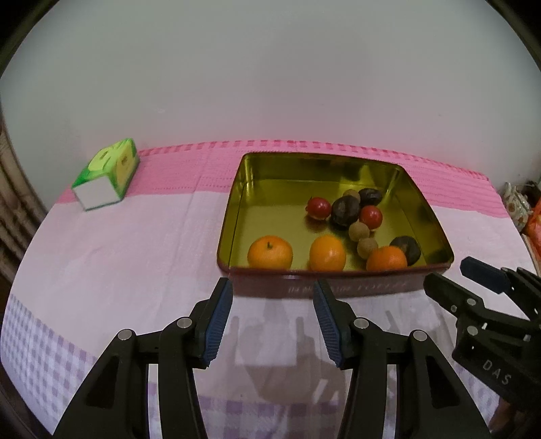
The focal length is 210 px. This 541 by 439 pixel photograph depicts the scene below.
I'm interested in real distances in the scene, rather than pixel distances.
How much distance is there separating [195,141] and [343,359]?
0.436 m

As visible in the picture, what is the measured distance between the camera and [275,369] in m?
0.142

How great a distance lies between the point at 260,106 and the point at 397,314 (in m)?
0.381

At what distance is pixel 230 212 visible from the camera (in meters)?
0.201

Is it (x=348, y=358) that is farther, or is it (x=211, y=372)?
(x=211, y=372)

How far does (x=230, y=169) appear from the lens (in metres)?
0.322

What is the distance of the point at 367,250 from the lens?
0.640ft

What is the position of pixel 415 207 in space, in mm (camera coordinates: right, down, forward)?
(192, -28, 229)

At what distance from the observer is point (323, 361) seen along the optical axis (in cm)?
14.4

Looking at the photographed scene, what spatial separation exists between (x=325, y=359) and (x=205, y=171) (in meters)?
0.308

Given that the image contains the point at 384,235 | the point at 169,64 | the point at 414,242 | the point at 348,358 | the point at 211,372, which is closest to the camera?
the point at 348,358

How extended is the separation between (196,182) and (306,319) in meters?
0.249

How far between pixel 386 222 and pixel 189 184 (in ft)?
0.959

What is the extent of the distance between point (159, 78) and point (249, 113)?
20.0cm

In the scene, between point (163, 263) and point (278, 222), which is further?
point (278, 222)

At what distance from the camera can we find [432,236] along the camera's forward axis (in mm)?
190

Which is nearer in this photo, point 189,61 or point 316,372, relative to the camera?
point 316,372

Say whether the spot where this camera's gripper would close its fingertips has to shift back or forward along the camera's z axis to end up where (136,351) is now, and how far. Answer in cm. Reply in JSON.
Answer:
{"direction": "back", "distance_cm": 7.2}

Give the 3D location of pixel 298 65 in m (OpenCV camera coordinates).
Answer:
(0.047, -0.278, 0.273)

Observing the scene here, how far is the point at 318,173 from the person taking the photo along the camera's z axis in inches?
11.24

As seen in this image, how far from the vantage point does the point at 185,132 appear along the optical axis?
36.9 centimetres

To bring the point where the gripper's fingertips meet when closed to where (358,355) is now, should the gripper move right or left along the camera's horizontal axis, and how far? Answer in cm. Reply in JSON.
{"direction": "right", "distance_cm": 3.2}

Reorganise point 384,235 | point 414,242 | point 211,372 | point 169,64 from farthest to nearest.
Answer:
point 169,64 > point 384,235 > point 414,242 > point 211,372

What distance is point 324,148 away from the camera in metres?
0.365

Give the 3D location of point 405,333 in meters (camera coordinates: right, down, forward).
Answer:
(0.131, 0.103, 0.153)

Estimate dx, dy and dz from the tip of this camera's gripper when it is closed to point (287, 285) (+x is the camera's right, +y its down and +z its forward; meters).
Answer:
(0.013, 0.012, 0.034)

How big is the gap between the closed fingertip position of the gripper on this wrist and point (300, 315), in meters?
0.067
